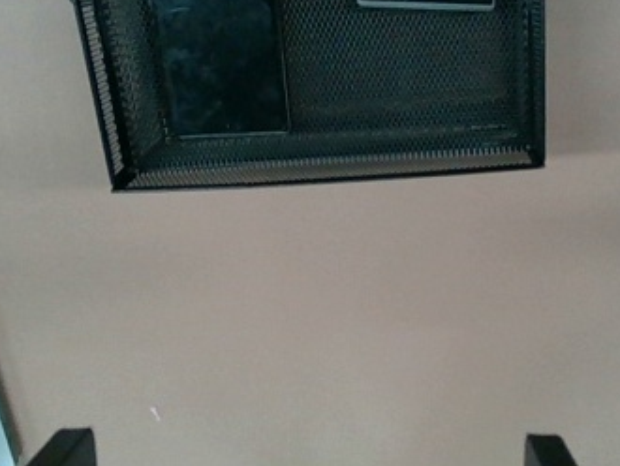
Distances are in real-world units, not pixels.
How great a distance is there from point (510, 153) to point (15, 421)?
0.531m

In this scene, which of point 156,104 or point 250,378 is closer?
point 156,104

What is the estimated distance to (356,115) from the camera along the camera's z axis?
43.1cm

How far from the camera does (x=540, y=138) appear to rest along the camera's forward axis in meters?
0.393

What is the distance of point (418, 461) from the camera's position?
2.156 feet

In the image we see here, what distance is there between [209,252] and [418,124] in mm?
244

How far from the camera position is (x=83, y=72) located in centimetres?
56.5

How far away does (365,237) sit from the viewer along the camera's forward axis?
58.1 cm

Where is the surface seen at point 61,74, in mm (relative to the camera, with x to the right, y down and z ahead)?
(-190, -123, 566)

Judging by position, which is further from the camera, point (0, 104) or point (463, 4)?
point (0, 104)

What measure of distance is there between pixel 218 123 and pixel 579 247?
0.301m

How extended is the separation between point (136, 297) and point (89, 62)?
26.9cm

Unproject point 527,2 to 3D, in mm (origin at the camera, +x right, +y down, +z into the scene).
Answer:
(116, -124, 375)

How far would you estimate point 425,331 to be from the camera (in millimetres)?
606

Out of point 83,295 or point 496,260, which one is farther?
point 83,295

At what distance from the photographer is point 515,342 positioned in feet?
1.963

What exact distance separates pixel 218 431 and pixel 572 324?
12.82 inches

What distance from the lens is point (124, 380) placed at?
66.7 centimetres

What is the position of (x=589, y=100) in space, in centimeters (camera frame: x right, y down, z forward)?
(20.4, -9.7, 51.4)

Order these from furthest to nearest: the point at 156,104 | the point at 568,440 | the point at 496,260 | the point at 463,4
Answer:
the point at 568,440 → the point at 496,260 → the point at 156,104 → the point at 463,4

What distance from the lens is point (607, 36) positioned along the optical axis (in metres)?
0.494

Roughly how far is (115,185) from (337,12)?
16.2cm

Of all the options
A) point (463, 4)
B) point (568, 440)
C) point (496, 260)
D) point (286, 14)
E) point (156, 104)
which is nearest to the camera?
point (463, 4)
